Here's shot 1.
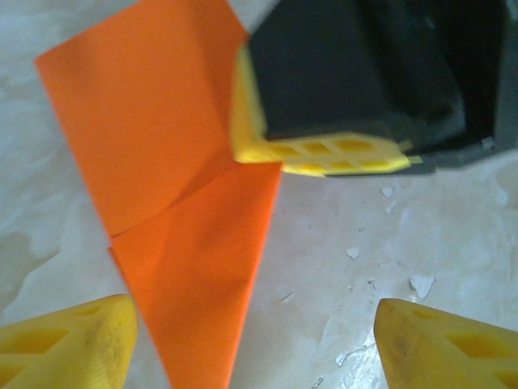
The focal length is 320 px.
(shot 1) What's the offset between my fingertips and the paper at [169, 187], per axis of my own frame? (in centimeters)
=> 4 centimeters to the left / 2 centimeters up / 5 centimeters forward
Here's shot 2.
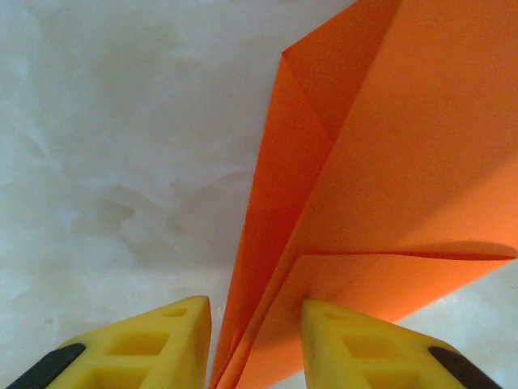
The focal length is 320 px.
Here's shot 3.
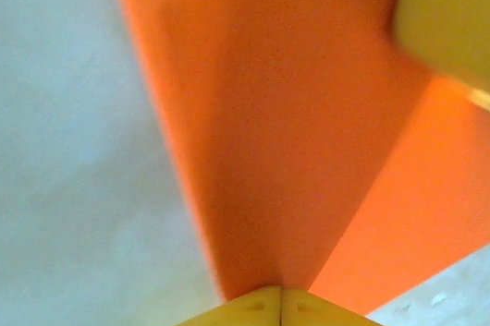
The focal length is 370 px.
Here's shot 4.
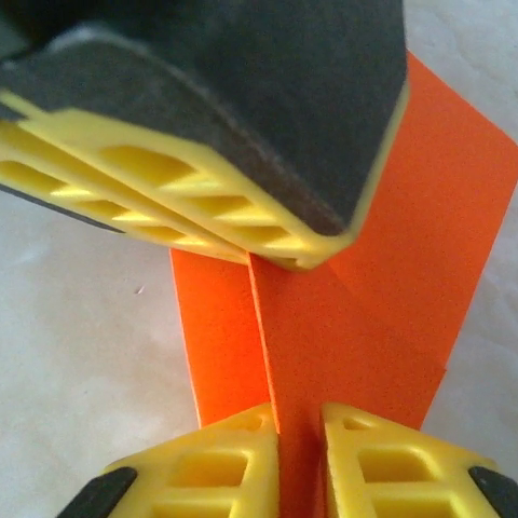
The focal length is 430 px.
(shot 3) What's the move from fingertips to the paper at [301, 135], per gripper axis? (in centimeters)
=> 0 centimeters to the right / 4 centimeters up / 1 centimeter forward
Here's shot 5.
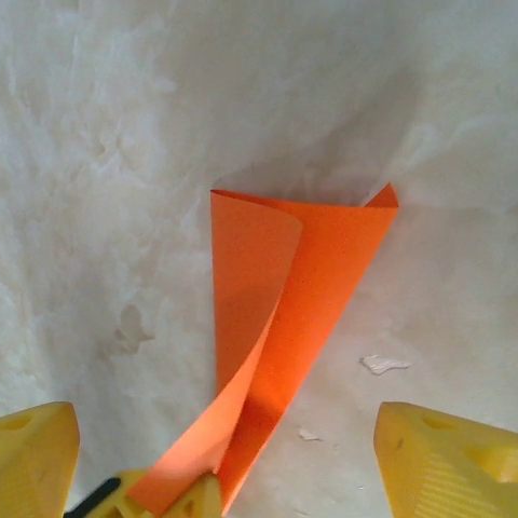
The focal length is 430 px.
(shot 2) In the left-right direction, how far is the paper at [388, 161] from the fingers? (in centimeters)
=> 3 centimeters to the right
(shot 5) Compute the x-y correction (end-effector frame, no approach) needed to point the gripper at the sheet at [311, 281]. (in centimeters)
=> 3 centimeters to the right / 0 centimeters up
